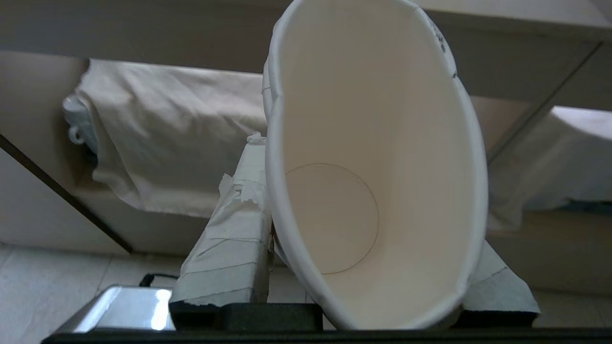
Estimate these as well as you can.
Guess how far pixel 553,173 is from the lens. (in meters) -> Estimated at 0.650 m.
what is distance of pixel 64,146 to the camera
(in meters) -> It's roughly 0.673 m from the lens.
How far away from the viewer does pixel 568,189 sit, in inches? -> Pixel 568,189 sits about 26.7 in away.
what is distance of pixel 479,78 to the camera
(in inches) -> The camera is 14.3 in from pixel 479,78.
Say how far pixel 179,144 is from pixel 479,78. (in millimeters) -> It's about 575 mm.
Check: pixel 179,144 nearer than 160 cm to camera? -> yes
